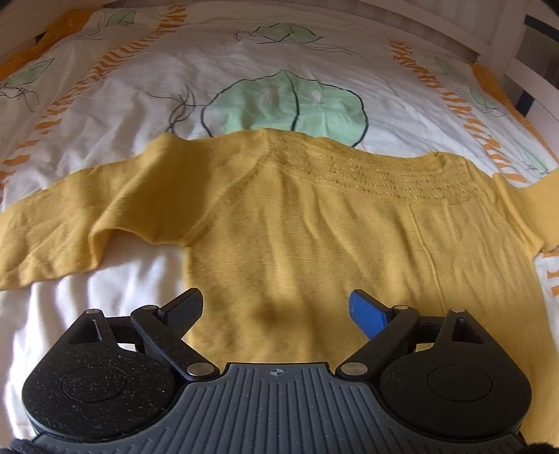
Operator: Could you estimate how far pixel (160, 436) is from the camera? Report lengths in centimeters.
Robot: 3.6 cm, roughly.
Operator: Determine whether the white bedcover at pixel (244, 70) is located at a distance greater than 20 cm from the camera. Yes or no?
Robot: Yes
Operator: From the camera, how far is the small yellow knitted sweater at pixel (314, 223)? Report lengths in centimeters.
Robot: Looks like 20.0 cm.
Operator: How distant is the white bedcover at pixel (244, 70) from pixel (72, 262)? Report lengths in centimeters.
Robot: Roughly 41.4 cm.
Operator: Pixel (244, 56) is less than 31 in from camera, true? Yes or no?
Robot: Yes
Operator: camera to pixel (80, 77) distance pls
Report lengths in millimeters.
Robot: About 365 mm from the camera.
